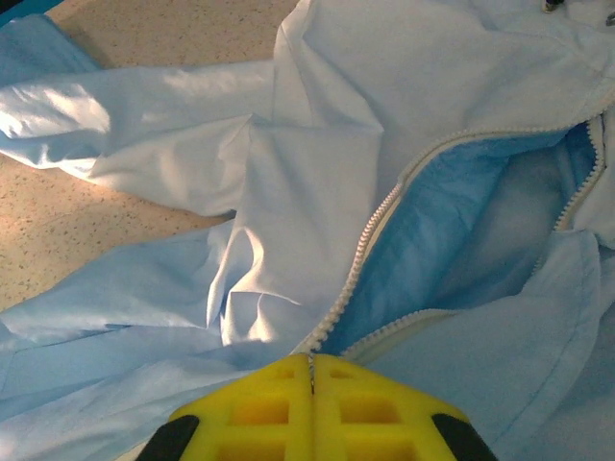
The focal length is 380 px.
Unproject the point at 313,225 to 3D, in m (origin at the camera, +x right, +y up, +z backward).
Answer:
(0.003, 0.005, -0.205)

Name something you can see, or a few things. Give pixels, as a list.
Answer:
- zipper (360, 259)

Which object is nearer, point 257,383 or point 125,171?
point 257,383

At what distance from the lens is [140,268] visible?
0.261 m

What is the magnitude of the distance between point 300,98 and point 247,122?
41mm

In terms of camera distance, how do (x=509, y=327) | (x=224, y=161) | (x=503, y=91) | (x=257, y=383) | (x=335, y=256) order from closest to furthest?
(x=257, y=383) < (x=509, y=327) < (x=335, y=256) < (x=503, y=91) < (x=224, y=161)

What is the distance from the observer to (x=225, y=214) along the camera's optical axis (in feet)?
0.972

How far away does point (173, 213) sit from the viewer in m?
0.315

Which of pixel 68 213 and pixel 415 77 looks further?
pixel 68 213

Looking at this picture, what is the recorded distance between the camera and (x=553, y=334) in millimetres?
154

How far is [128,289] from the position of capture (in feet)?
0.823

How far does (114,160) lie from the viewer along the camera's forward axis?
0.292 m

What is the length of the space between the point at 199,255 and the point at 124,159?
101 mm

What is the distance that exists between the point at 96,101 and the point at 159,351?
0.241 meters

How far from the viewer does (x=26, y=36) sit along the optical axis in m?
0.382

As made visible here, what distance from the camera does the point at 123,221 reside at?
1.043 ft

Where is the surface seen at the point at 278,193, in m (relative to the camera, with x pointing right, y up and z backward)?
(-0.017, 0.022, -0.207)

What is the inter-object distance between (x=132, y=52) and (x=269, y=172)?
0.312 m
